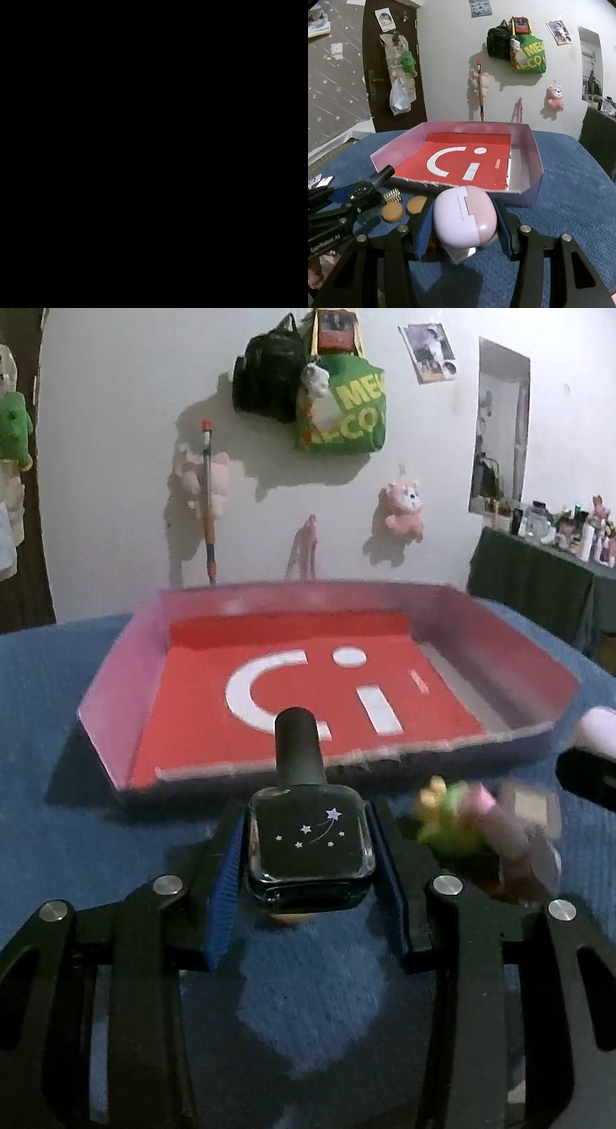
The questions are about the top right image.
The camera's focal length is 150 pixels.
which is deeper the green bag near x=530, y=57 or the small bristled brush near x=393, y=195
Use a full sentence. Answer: Checking the green bag near x=530, y=57 against the small bristled brush near x=393, y=195, the farther from the camera turns out to be the green bag.
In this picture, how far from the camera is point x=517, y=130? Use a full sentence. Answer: The camera is separated from point x=517, y=130 by 0.363 metres.
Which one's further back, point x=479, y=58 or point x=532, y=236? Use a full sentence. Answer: In terms of distance to the camera, between point x=479, y=58 and point x=532, y=236 the larger belongs to point x=479, y=58.
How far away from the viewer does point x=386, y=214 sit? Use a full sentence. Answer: Measured from the camera, point x=386, y=214 is 0.195 metres away.
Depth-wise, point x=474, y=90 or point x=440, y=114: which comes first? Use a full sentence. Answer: Between point x=474, y=90 and point x=440, y=114, the one more in the foreground is point x=474, y=90.
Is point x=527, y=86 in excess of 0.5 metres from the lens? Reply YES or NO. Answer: YES
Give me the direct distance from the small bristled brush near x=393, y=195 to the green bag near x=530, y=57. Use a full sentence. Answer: The small bristled brush near x=393, y=195 and the green bag near x=530, y=57 sit about 1.350 metres from each other.
